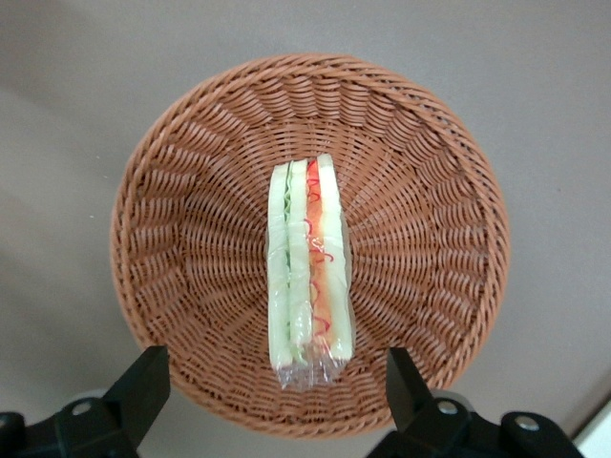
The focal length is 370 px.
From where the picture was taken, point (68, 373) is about 361 mm away.
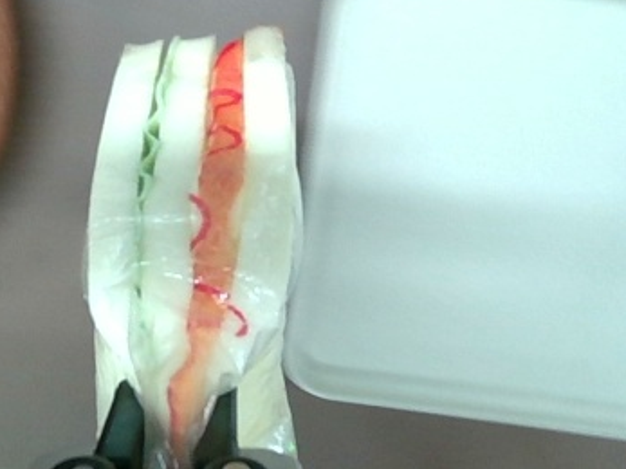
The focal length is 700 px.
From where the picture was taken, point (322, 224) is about 426 mm away.
